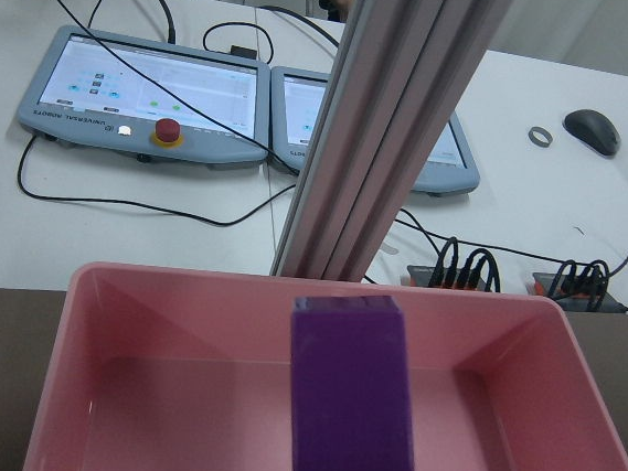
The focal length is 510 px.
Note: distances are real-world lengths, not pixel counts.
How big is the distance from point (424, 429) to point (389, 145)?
22.9cm

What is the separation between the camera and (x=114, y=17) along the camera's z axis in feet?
2.69

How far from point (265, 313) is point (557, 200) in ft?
2.06

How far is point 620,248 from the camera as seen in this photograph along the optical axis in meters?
0.76

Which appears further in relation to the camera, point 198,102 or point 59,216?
point 198,102

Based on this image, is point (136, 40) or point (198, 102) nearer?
point (198, 102)

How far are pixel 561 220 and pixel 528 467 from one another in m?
0.50

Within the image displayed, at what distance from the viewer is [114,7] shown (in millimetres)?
837

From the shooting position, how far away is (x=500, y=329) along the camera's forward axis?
38.8 cm

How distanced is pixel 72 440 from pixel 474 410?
290mm

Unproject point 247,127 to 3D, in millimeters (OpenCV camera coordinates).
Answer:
(-88, -144, 685)

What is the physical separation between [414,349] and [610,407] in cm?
19.6

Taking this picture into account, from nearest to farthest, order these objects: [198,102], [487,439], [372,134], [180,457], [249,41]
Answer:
[372,134] < [180,457] < [487,439] < [198,102] < [249,41]

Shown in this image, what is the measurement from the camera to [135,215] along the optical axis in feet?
1.93

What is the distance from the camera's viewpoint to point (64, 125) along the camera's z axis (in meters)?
0.61

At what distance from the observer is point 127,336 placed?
1.139 ft

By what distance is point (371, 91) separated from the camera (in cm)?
24.8

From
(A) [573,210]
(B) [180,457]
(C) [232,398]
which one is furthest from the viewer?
(A) [573,210]

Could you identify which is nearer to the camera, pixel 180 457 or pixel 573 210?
pixel 180 457

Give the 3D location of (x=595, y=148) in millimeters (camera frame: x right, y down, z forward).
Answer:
(508, -158, 928)

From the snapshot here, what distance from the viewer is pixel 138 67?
2.339 feet

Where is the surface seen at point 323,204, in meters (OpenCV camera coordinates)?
(0.006, -0.019, 0.308)

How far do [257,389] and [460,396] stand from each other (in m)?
0.17
